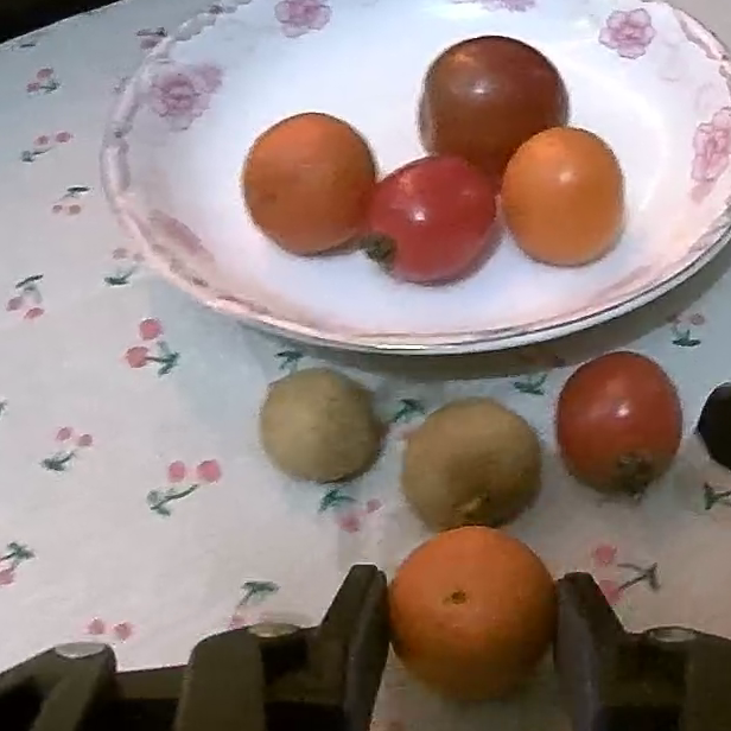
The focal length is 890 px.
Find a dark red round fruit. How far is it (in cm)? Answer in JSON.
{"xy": [433, 211], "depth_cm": 20.7}
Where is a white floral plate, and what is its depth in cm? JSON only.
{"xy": [347, 35], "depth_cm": 27.9}
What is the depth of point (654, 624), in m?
0.175
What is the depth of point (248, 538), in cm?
18.6
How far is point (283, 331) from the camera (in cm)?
17.9
